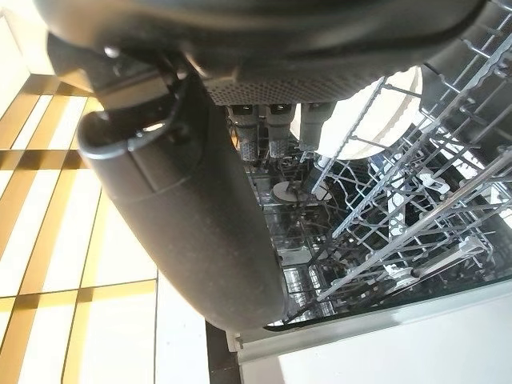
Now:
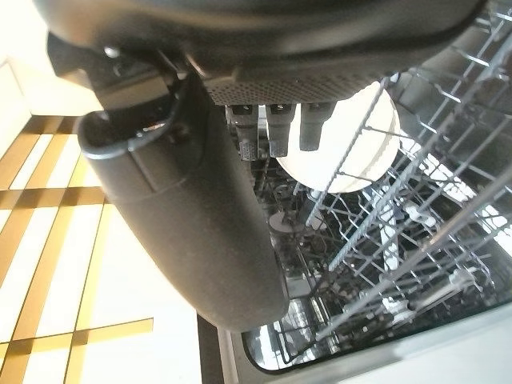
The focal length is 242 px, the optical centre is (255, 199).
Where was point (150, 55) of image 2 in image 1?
on the gripper
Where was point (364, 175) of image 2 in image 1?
[377, 141]
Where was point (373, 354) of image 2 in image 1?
[370, 317]
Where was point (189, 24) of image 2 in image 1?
on the gripper
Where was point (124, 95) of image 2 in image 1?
on the gripper
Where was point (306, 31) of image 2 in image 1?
on the gripper
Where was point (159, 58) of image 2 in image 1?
on the gripper
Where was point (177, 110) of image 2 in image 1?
on the gripper
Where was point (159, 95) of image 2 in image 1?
on the gripper
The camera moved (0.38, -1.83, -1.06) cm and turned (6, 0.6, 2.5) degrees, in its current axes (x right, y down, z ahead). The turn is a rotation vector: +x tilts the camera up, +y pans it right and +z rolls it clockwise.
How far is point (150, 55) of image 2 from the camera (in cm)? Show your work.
In image 1: it moves with the camera, so can't triangulate
Estimated depth ≈ 4.4 cm
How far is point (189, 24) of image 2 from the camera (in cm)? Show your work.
In image 1: it moves with the camera, so can't triangulate
Estimated depth ≈ 4.1 cm
